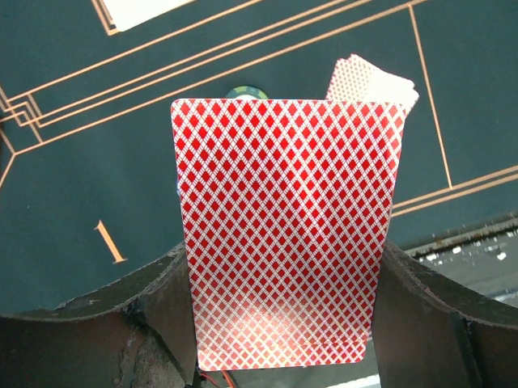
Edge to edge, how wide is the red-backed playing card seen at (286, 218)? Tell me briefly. Maybe 62 mm.
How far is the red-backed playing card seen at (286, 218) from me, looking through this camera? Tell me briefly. Somewhere near 104 mm.
